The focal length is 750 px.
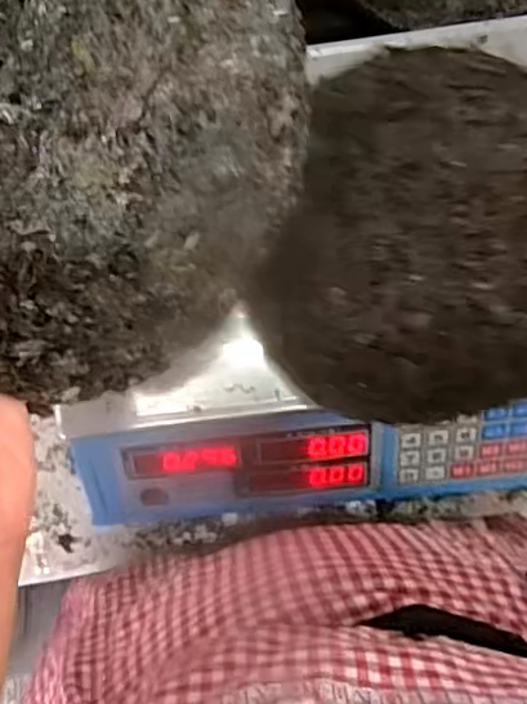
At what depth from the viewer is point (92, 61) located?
25.2cm

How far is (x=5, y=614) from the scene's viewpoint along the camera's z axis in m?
0.282

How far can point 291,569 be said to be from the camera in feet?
1.380

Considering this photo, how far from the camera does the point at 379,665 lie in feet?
0.991

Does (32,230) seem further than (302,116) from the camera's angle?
No

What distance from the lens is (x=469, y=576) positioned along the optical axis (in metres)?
0.432

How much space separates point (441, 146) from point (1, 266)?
24.8 centimetres

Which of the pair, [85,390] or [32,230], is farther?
[85,390]

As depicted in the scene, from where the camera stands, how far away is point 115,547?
2.113ft

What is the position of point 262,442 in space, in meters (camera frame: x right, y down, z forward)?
(-0.003, 0.055, 0.503)

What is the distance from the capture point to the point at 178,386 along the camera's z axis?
463mm

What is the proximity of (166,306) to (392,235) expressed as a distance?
15.1cm

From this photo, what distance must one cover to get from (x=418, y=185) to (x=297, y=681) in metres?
0.248

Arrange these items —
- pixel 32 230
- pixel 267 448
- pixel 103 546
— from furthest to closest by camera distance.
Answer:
pixel 103 546
pixel 267 448
pixel 32 230

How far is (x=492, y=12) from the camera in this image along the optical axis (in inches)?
20.33

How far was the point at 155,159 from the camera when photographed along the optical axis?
0.936 ft

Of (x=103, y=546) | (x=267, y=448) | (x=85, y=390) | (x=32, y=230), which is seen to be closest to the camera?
(x=32, y=230)

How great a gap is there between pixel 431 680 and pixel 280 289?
0.207 m

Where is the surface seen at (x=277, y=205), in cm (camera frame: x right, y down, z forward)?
(0.6, -6.7, 33.2)

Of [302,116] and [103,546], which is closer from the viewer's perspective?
[302,116]

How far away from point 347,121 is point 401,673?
0.269 meters

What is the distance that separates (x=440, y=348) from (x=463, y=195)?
81mm

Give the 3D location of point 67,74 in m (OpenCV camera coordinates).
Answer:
(-0.069, -0.099, 0.248)
